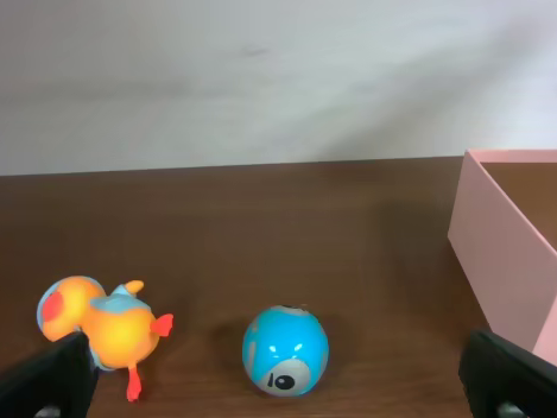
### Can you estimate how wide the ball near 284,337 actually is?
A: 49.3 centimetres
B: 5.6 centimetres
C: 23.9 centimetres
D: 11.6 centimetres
B

